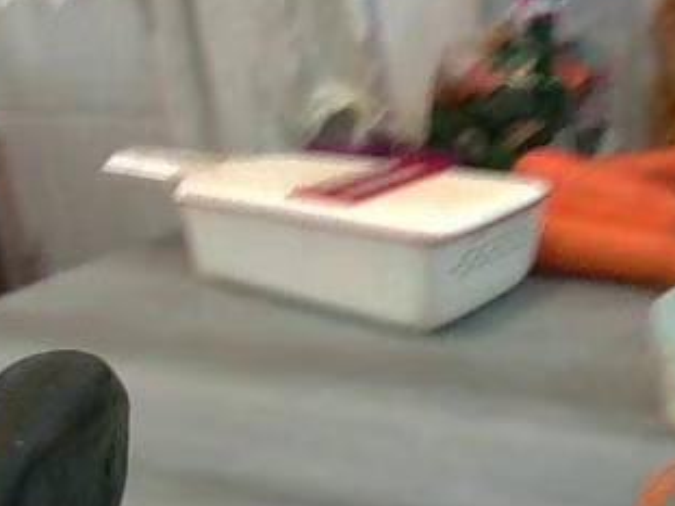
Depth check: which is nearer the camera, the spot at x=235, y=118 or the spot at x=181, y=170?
The spot at x=181, y=170

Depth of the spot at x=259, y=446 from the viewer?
36.0 cm

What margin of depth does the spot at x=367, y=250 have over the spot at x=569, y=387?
9.8 cm

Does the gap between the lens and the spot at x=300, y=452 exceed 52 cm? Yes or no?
No

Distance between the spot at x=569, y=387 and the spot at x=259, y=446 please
13.7 cm

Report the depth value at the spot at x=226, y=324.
50.3 cm

